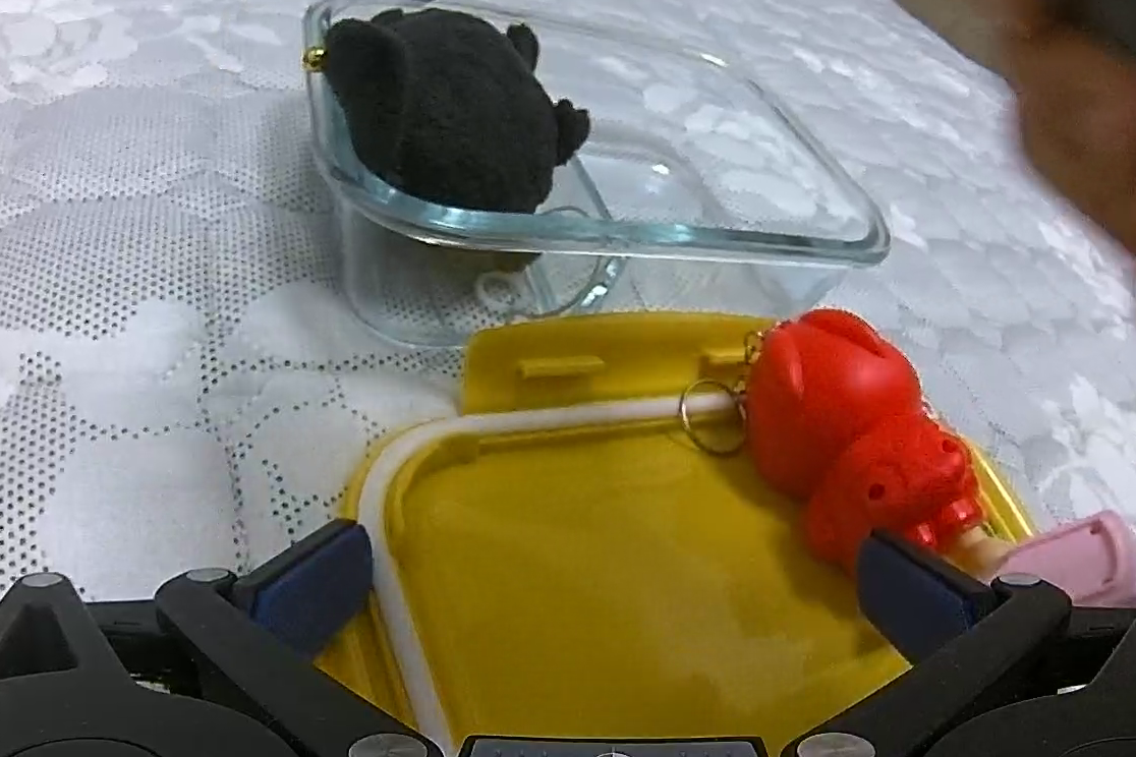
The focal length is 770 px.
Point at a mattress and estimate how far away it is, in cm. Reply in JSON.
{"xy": [80, 344], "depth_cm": 15.6}
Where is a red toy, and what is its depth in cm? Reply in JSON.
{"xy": [844, 437], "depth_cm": 18.8}
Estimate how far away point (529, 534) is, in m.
0.174
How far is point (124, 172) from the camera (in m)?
0.200
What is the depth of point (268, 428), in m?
0.165
